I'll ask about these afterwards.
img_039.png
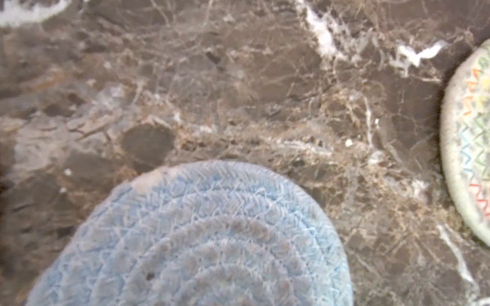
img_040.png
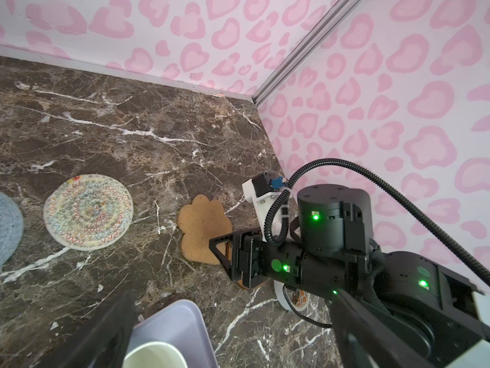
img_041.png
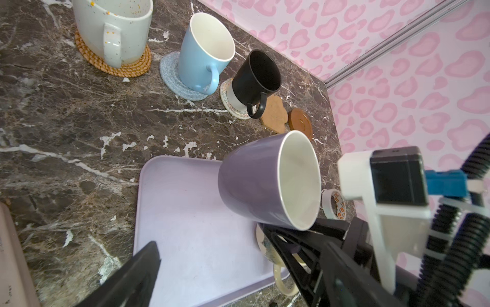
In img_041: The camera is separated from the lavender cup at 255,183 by fifteen centimetres.
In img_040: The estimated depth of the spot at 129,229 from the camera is thirty-one centimetres.
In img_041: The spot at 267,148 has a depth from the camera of fifteen centimetres.
